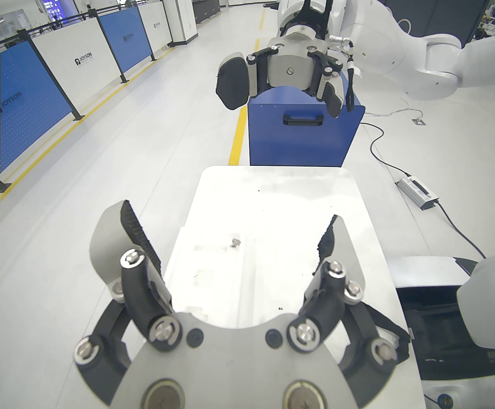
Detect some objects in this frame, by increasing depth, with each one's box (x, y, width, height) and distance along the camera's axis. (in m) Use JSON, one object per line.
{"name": "small metal part", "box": [283, 381, 42, 28], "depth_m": 0.044}
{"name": "small metal part", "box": [140, 379, 45, 30], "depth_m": 0.044}
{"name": "small metal part", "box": [73, 337, 26, 28], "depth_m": 0.053}
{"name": "small metal part", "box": [288, 318, 32, 34], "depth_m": 0.053}
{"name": "small metal part", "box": [265, 329, 18, 20], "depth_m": 0.055}
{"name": "small metal part", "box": [186, 328, 18, 20], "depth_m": 0.055}
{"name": "small metal part", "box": [148, 316, 31, 29], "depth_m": 0.056}
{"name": "small metal part", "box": [370, 338, 28, 27], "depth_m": 0.057}
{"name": "small metal part", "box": [112, 282, 11, 13], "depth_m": 0.076}
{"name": "small metal part", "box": [120, 249, 25, 19], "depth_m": 0.078}
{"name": "blue cabinet", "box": [248, 87, 117, 80], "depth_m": 0.694}
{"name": "silver power adapter", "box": [396, 176, 43, 34], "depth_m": 1.248}
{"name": "white barrier panel", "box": [33, 18, 87, 91], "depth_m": 2.499}
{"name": "blue barrier panel", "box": [100, 7, 51, 65], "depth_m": 3.233}
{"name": "white barrier panel", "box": [138, 2, 34, 50], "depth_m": 3.962}

